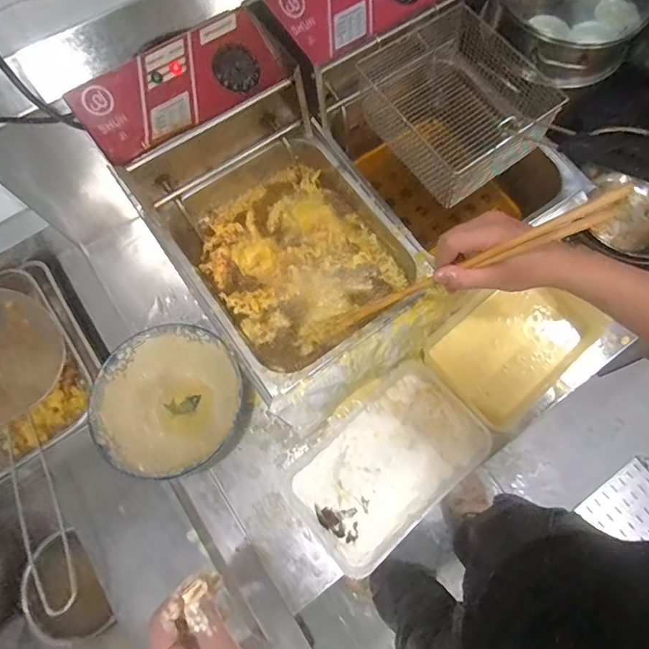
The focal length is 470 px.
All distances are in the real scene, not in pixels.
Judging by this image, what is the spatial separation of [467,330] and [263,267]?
324 millimetres

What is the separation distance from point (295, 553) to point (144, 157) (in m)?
0.555

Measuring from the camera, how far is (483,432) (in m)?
0.622

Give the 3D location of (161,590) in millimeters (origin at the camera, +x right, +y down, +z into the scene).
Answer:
(-233, 386, 719)

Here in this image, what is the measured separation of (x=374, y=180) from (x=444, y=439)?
1.403 feet

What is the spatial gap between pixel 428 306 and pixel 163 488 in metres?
0.479

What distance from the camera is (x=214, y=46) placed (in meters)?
0.601

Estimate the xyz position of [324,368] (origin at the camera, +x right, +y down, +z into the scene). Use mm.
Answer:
(2, 54, 576)

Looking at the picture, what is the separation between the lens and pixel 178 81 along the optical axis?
1.951 ft

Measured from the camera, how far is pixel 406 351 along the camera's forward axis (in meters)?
0.672

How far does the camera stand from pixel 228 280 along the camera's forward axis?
0.681 m

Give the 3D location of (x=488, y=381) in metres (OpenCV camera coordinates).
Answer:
(0.250, 0.086, 0.692)

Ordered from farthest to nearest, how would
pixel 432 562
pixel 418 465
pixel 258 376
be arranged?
pixel 432 562 > pixel 418 465 > pixel 258 376

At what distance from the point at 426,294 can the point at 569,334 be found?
10.24 inches

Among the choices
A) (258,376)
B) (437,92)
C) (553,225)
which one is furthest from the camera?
(437,92)

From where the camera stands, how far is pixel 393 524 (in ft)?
2.123

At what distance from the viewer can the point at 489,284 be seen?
17.65 inches

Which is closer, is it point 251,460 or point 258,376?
point 258,376

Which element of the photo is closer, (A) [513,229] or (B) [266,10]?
(A) [513,229]

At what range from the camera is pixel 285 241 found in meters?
0.695

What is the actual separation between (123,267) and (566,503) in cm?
150.8

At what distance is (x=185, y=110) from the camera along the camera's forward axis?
23.57 inches

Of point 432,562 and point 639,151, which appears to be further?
point 432,562
